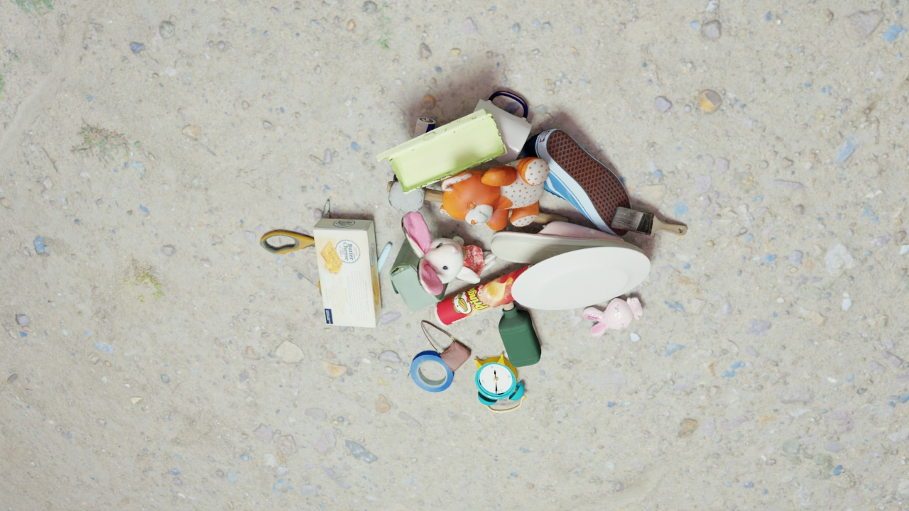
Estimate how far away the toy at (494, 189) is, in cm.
105.7
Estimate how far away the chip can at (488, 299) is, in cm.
122.1
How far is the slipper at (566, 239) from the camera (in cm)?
115.2
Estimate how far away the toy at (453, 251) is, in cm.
116.3
